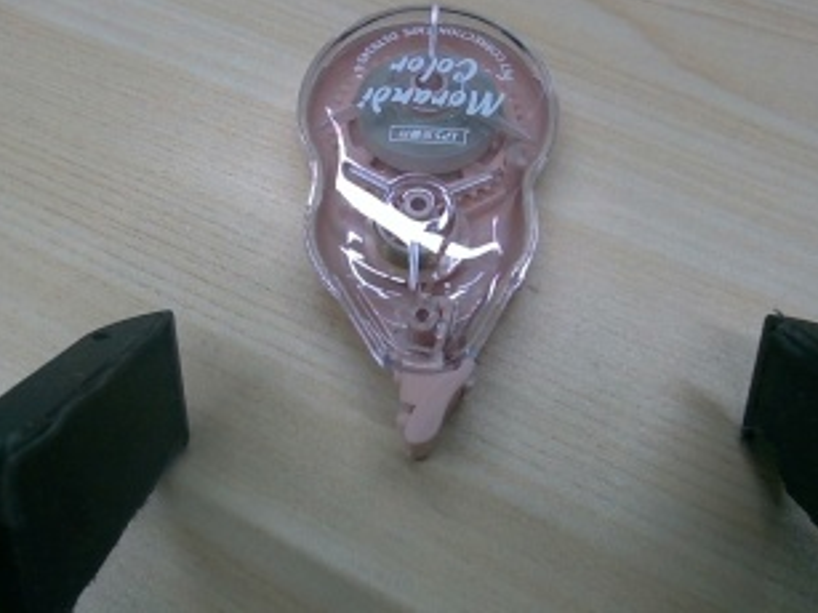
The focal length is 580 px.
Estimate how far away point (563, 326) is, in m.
0.108
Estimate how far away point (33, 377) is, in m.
0.065
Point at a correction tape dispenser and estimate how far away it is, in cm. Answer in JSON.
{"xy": [427, 97], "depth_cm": 11.2}
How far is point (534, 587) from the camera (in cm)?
8.9
